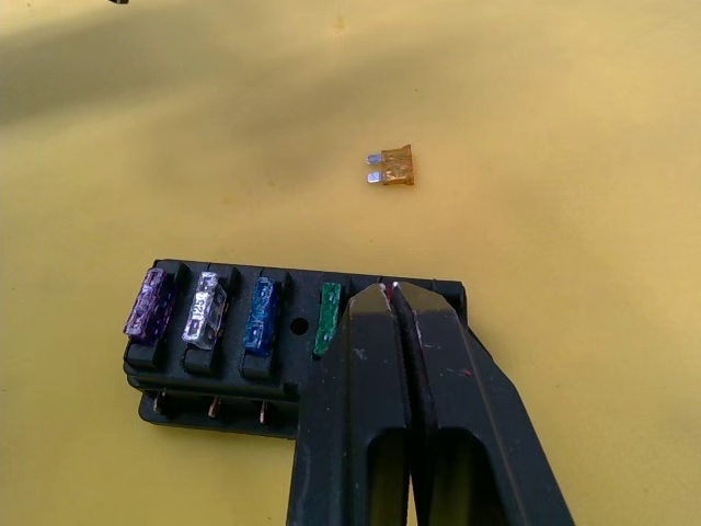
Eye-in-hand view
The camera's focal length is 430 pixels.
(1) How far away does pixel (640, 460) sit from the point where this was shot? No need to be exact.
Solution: about 5 in
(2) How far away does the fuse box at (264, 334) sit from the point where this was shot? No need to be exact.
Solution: about 5 in
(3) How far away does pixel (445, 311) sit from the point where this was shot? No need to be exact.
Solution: about 3 in
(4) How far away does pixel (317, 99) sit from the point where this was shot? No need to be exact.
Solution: about 8 in
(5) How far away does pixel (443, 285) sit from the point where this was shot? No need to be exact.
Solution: about 5 in
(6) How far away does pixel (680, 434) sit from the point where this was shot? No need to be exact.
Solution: about 5 in
